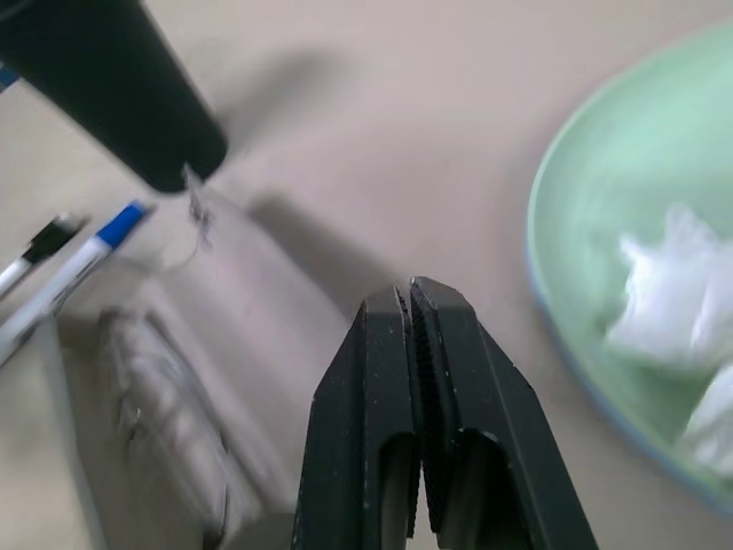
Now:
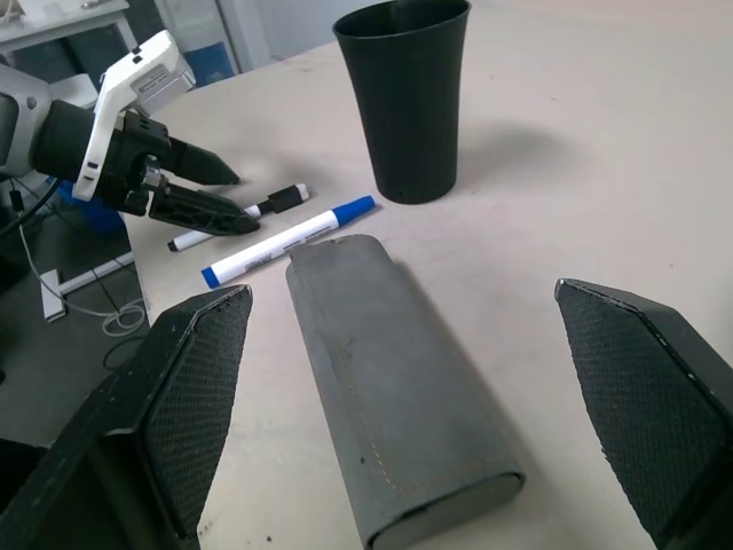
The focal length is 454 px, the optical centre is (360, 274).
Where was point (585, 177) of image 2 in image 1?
[357, 88]
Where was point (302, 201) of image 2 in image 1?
[73, 232]
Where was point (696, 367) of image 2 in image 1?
on the gripper
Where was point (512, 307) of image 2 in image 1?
[296, 278]
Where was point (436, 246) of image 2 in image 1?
[216, 233]
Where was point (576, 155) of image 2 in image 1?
[346, 65]
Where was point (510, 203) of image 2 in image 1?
[285, 149]
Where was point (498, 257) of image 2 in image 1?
[278, 221]
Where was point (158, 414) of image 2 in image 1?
on the gripper
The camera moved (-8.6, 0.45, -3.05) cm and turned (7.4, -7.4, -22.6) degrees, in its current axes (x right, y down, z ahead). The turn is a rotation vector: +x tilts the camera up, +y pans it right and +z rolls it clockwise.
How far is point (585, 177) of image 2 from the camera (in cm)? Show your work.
Match in image 1: (357, 88)
Lens distortion: small
With the camera's turn undone = (357, 88) rotated by (-7.4, 7.4, 22.6) degrees = (472, 173)
Shift in x = 472 - 585 = -113 px
Pixels from centre = 472 - 360 = 112 px
Depth = (focal length × move right - pixels from centre × move ahead) / shift = (454 × (-8.6) - 112 × (-3.05)) / (-113) = (-3904.4 - (-341.6)) / (-113) = -3562.8 / (-113) = 31.5 cm
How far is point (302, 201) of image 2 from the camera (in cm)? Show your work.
Match in image 1: (73, 232)
Lens distortion: small
With the camera's turn undone = (73, 232) rotated by (-7.4, 7.4, 22.6) degrees = (175, 203)
Shift in x = 175 - 302 = -127 px
Pixels from centre = 175 - 360 = -185 px
Depth = (focal length × move right - pixels from centre × move ahead) / shift = (454 × (-8.6) - (-185) × (-3.05)) / (-127) = (-3904.4 - 564.25) / (-127) = -4468.65 / (-127) = 35.2 cm
